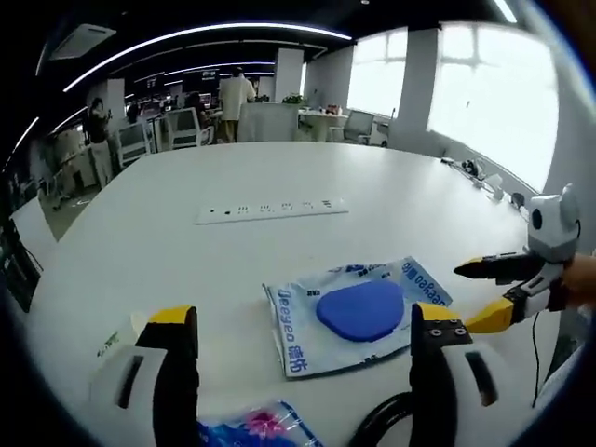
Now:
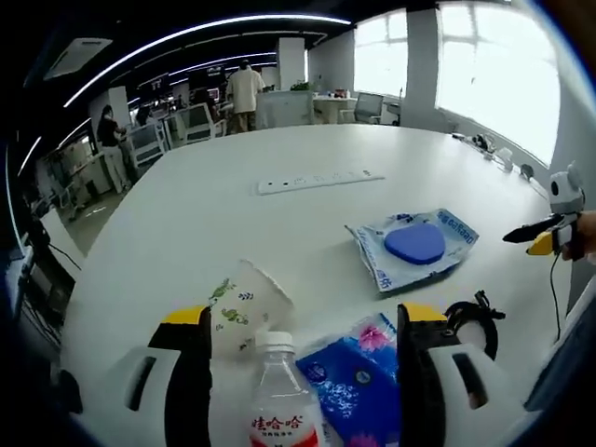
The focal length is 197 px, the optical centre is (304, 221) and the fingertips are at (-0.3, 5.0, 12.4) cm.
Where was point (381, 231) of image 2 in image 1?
[316, 290]
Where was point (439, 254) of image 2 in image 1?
[389, 328]
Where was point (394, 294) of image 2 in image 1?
[309, 378]
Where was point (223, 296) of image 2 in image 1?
[110, 346]
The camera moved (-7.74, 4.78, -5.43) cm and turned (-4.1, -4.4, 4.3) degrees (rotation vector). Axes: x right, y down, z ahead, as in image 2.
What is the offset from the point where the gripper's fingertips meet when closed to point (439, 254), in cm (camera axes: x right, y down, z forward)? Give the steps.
Match in image 1: (389, 328)
Lens distortion: too large to triangulate
Depth by eye ≈ 22.7 cm
Right of the camera ≈ 19.0 cm
Down from the camera ≈ 4.7 cm
Offset = (right, down, depth) - fingertips = (19.0, 4.7, 22.7) - (-0.3, 5.0, 12.4) = (19.3, -0.3, 10.3) cm
Would closing now pinch that exact spot? no
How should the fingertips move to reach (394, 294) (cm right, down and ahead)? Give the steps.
Match in image 1: (309, 378)
Lens distortion: too large to triangulate
Depth by eye ≈ 20.5 cm
Right of the camera ≈ 10.7 cm
Down from the camera ≈ 8.7 cm
Offset = (right, down, depth) - fingertips = (10.7, 8.7, 20.5) - (-0.3, 5.0, 12.4) = (11.0, 3.7, 8.1) cm
Would closing now pinch that exact spot? no
